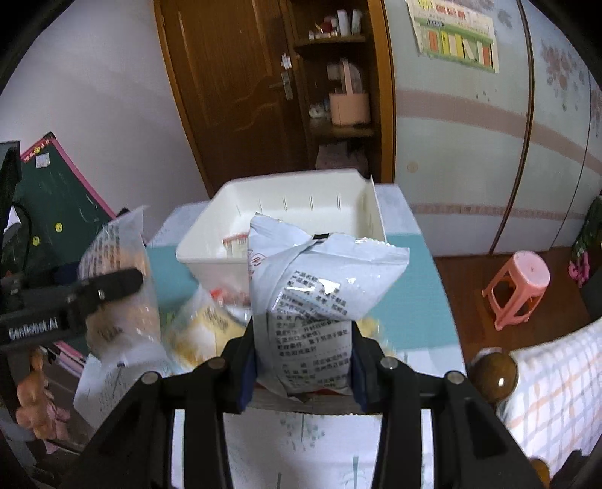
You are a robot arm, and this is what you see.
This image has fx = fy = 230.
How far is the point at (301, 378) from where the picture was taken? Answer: 8.9 cm
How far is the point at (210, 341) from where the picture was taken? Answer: 25.8 cm
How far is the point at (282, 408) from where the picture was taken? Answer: 10.2 cm
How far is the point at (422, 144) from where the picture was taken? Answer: 75.4 cm
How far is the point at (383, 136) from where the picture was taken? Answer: 74.4 cm
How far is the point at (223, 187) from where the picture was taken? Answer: 46.2 cm
